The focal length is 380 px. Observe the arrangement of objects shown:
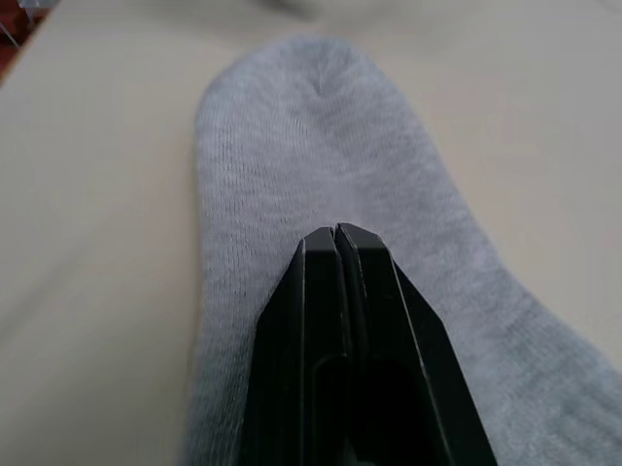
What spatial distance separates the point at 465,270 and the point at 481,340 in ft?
0.057

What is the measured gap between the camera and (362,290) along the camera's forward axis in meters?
0.064

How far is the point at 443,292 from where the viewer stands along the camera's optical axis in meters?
0.090

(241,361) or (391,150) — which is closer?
(241,361)

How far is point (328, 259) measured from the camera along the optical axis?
0.070m

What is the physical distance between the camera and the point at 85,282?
109 mm

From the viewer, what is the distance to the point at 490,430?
7.2cm

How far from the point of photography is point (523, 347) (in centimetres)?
8.3

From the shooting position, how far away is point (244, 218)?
0.098 meters

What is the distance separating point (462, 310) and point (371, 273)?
0.033 metres

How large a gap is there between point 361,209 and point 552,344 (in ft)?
0.180

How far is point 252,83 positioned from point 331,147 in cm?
3.3

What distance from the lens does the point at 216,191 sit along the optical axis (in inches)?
3.98

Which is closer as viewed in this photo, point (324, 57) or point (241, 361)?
point (241, 361)

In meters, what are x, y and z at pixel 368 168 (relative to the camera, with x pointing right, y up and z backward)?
(0.016, 0.017, -0.114)

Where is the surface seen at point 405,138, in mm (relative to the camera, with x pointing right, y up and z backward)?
(28, 27, -116)

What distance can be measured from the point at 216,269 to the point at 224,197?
20 millimetres

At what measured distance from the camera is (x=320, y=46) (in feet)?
0.439

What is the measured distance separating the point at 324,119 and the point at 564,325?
8.5 cm

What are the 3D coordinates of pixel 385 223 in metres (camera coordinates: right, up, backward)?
(0.019, 0.001, -0.103)
